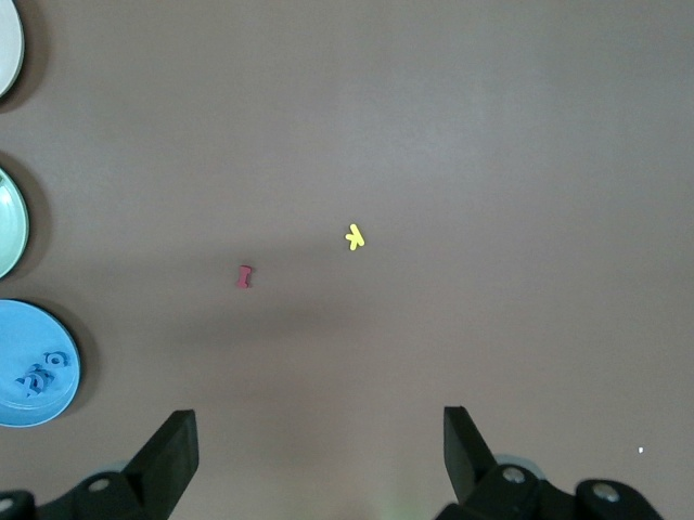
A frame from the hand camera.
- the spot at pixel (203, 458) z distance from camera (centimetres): 66
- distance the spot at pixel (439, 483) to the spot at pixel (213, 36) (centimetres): 74
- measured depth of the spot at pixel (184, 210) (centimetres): 59
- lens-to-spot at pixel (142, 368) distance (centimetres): 63
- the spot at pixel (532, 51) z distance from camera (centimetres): 55
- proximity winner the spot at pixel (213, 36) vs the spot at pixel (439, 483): spot at pixel (213, 36)
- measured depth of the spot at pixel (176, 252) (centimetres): 60
